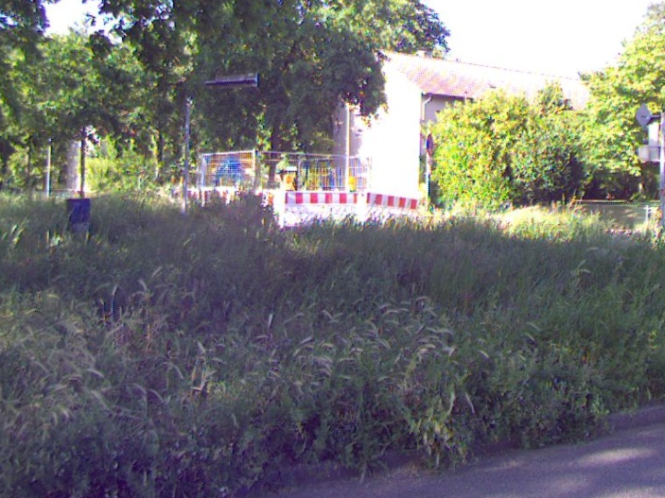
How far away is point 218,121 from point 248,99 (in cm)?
135

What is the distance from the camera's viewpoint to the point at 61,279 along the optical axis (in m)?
7.05

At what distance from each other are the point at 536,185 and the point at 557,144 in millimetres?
2313

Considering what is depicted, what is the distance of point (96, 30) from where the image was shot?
25.2 feet

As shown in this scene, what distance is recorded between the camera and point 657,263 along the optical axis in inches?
314

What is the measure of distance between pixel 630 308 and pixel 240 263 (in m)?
3.36

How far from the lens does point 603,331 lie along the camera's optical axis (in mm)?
6613

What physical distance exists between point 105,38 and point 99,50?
11 cm

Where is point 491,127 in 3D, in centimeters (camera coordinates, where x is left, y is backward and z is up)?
(-825, -4840, 611)

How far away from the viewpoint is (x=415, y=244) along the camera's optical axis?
29.1 feet

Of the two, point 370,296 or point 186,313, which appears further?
point 370,296

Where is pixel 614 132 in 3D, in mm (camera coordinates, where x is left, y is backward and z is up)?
(-12359, -40959, 4945)

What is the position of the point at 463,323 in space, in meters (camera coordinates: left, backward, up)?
(-0.89, -6.39, -0.48)

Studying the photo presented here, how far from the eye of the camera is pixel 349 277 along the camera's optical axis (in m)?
8.18

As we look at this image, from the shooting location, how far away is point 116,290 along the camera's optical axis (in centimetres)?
707

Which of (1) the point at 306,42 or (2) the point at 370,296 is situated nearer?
(2) the point at 370,296

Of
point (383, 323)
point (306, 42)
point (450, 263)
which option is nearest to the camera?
point (383, 323)

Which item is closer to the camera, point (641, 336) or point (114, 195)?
point (641, 336)

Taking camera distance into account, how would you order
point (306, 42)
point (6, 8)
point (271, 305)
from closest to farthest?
point (271, 305) → point (6, 8) → point (306, 42)

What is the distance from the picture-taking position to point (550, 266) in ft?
29.1

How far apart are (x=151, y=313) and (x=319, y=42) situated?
27.8 m

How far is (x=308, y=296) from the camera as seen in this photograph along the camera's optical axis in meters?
7.29

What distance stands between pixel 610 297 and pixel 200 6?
393 centimetres
